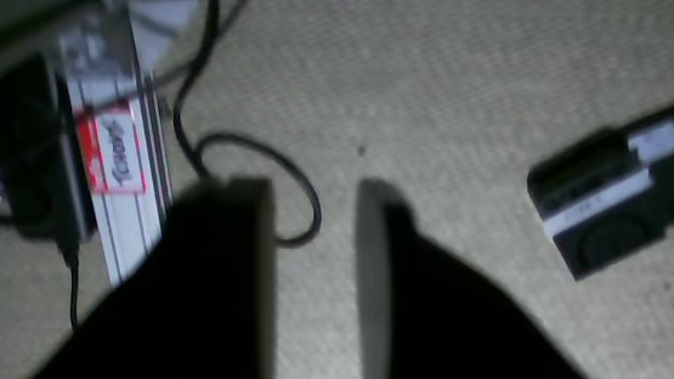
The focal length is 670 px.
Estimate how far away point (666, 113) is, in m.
0.597
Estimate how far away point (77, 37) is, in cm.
50.0
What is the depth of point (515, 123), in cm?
62.0
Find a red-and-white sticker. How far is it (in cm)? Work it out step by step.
Location: (108, 130)
Edges: (103, 113), (120, 193)
Size in the image = sqrt((120 - 103)**2 + (193 - 113)**2) = 82 px
Actual size ~ 6.8 cm
Depth = focal length * actual size / size in the image = 670 * 6.8 / 82 = 55.6 cm
